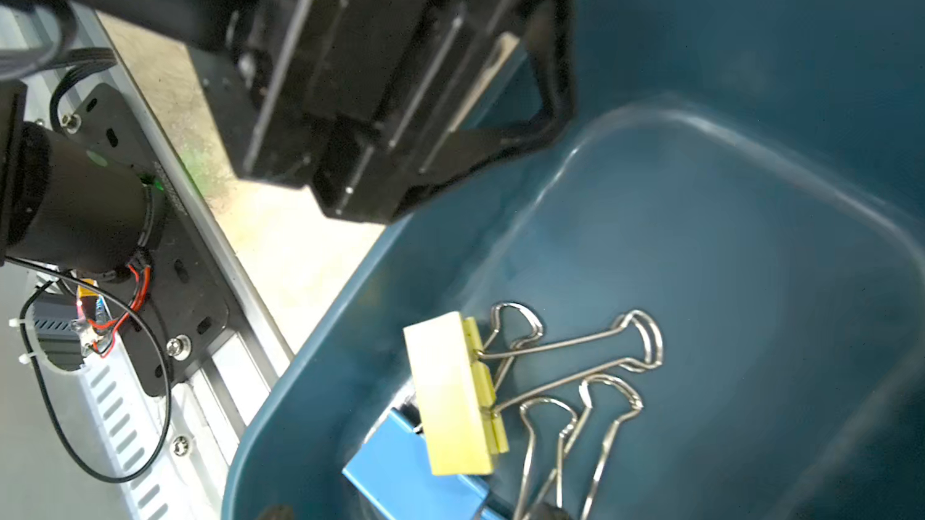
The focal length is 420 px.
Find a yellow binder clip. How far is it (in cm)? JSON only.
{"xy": [453, 406], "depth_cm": 14.5}
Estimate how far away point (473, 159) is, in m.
0.11
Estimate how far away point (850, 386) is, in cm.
13.9
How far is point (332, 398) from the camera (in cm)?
16.5
